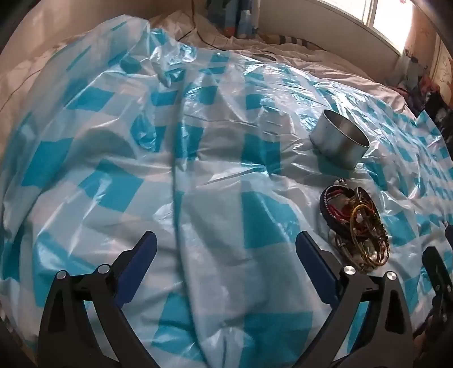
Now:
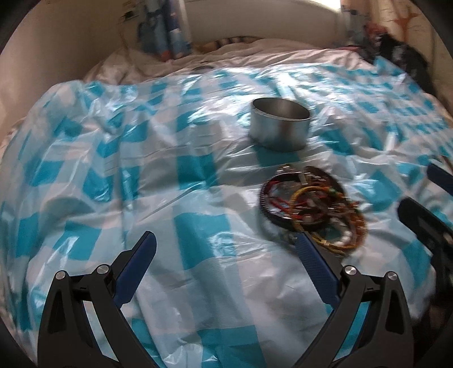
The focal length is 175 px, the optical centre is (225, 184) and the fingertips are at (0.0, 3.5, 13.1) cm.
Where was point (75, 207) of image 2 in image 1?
[117, 146]
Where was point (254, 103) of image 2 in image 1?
[326, 113]
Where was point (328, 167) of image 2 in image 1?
[369, 193]
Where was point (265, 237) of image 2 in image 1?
[320, 236]
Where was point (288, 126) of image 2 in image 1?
[349, 146]
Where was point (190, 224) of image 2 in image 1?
[261, 204]
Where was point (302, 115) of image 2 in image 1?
[361, 141]
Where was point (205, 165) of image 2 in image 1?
[269, 151]
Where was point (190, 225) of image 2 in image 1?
[261, 205]
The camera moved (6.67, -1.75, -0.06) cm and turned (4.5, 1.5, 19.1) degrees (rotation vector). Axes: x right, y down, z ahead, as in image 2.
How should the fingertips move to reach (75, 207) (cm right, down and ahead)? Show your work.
Same point in image 1: (117, 146)
Lens distortion: too large to triangulate
Depth by eye: about 16.6 cm
Right of the camera: about -19.8 cm
Down from the camera: about 3.1 cm
Offset = (right, down, depth) - fingertips = (-19.8, 3.1, 16.6) - (0.0, 3.5, 13.1) = (-19.8, -0.4, 3.5) cm
Would closing now pinch that exact spot? no
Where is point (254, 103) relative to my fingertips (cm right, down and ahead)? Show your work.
Same point in image 1: (326, 113)
Lens distortion: too large to triangulate
Depth by eye: about 25.1 cm
Right of the camera: about 4.6 cm
Down from the camera: about -12.7 cm
Offset = (right, down, depth) - fingertips = (4.6, -12.7, 25.1) - (0.0, 3.5, 13.1) = (4.6, -16.2, 12.0) cm
Would closing now pinch that exact spot? no
